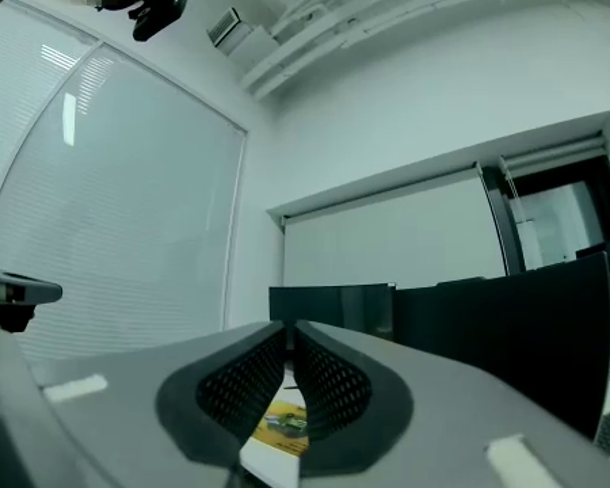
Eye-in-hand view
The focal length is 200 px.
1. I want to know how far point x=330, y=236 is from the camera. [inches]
49.7 in
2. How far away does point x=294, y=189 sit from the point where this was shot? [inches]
51.4 in
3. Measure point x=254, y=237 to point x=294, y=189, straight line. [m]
0.417 m
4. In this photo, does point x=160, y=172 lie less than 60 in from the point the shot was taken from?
Yes
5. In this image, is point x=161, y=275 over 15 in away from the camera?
Yes
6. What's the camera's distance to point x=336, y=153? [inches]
45.8 in
